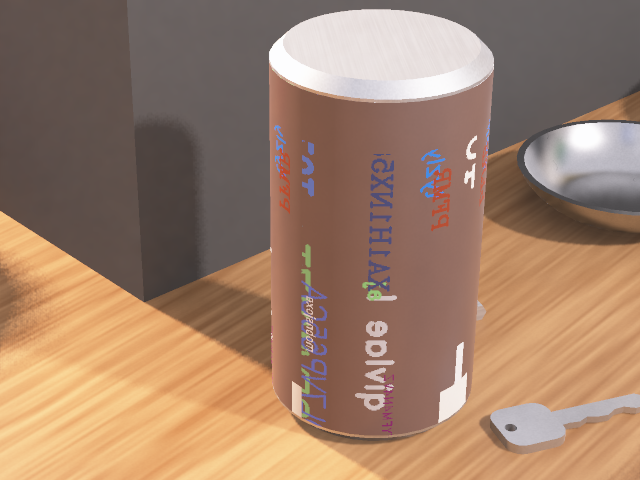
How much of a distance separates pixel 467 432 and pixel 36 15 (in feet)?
0.702

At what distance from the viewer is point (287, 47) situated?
1.389ft

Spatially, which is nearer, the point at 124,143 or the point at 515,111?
the point at 124,143

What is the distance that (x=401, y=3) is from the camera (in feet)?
1.873

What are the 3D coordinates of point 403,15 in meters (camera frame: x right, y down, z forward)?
(0.026, -0.069, 0.448)

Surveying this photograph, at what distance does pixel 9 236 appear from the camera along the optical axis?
1.893 ft

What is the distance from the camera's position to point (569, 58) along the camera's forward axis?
26.08 inches

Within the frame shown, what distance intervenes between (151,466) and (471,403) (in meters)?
0.107

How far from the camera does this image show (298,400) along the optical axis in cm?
46.0

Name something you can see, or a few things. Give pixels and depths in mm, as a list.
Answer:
- key (550, 426): 462 mm

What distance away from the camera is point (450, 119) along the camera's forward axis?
409mm

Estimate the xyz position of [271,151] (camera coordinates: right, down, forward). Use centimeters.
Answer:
(-1.5, -2.6, 43.7)

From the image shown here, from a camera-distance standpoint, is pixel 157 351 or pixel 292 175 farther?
pixel 157 351

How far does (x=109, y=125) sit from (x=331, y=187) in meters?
0.125

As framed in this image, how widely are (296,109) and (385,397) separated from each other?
0.313ft

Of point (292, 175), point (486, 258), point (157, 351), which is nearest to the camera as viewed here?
point (292, 175)

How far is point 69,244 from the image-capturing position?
22.10 inches

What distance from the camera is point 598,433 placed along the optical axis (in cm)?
46.5
